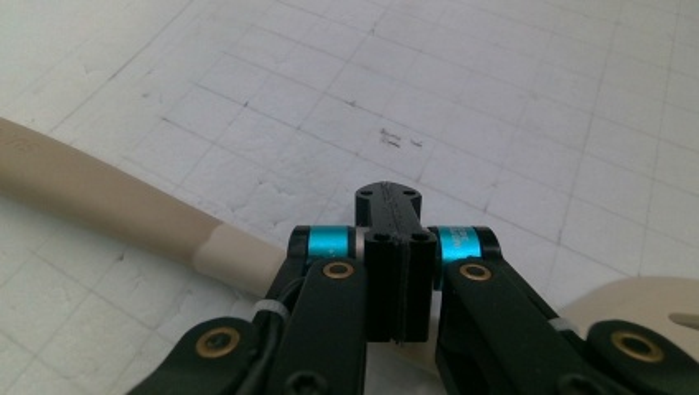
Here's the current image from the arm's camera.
(1) Between the spot at pixel 50,23 and the spatula at 124,204, what's the distance (cm)? Roughly is fine. Spell it out.
Solution: twelve centimetres
(2) Between the spot at pixel 68,376 and the spot at pixel 533,247, what's the distance (cm)? Roughly is fine. Spell it out.
Solution: fourteen centimetres
(3) Between the spot at pixel 424,359 and the spot at pixel 65,66, what's the distance (cm)? Roughly is fine. Spell it out.
Solution: seventeen centimetres
(4) Between the spot at pixel 73,290 and the spot at pixel 193,339, what's the distance (cm)? Roughly is fine. Spell it out.
Solution: eight centimetres
(5) what is distance of the spatula at 124,204 to the camera
Report lengths in cm. Roughly is fine. Spell it out.
Solution: ten centimetres
